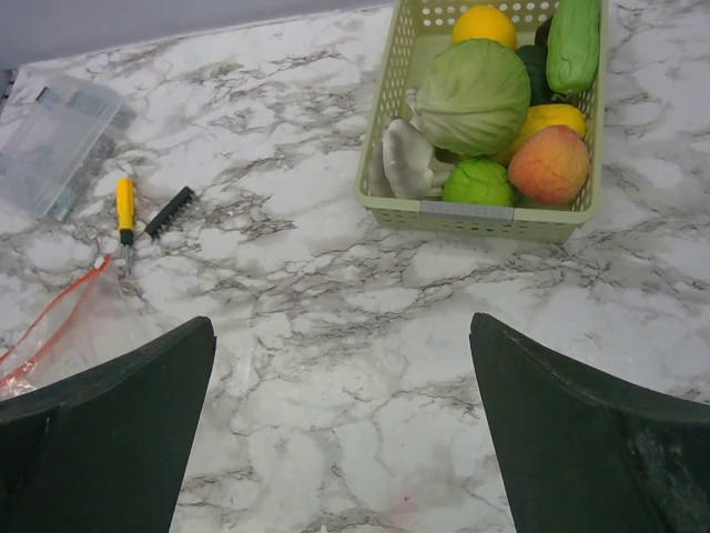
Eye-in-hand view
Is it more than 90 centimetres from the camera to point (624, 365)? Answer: No
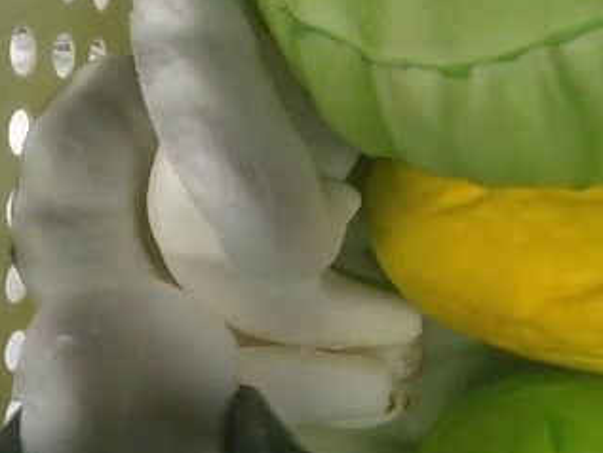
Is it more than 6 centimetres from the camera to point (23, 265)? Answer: Yes
